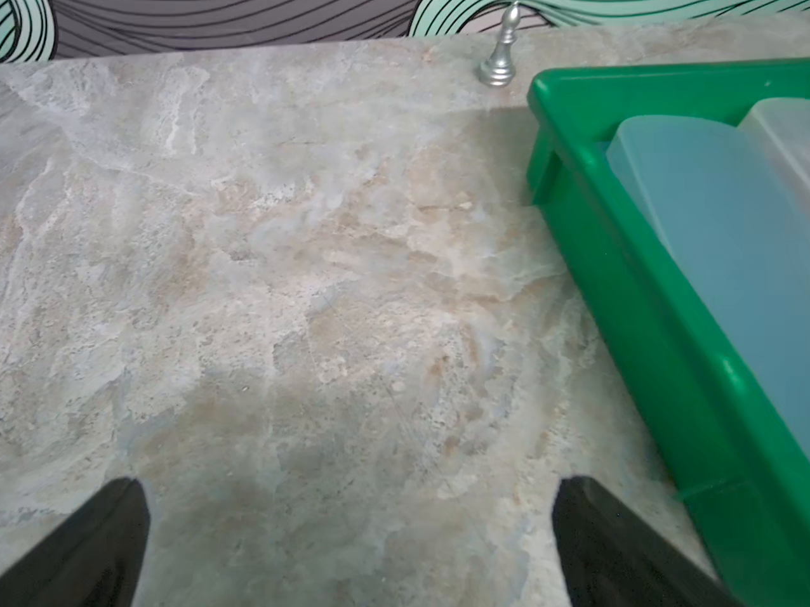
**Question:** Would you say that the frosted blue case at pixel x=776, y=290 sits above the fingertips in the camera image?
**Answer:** Yes.

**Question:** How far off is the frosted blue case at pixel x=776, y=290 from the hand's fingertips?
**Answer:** Approximately 0.214 metres.

